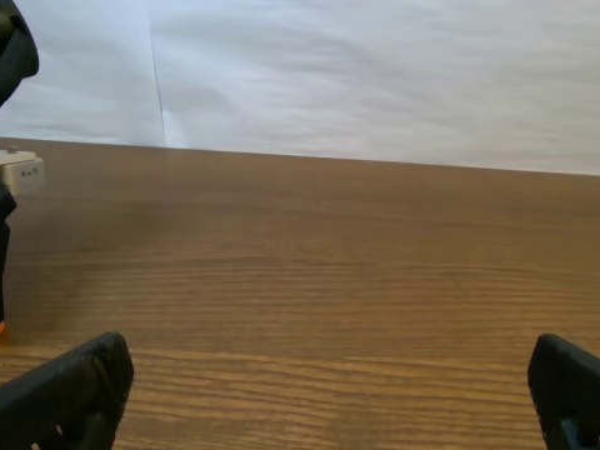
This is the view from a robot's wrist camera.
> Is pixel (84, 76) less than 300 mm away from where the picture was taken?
Nope.
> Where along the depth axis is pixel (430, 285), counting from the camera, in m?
0.393 m.
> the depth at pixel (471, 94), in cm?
57.0 cm.
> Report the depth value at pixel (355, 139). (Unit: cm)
62.0 cm.
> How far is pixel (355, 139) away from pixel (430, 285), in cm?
29.9 cm.
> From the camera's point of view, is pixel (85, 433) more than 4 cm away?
Yep.
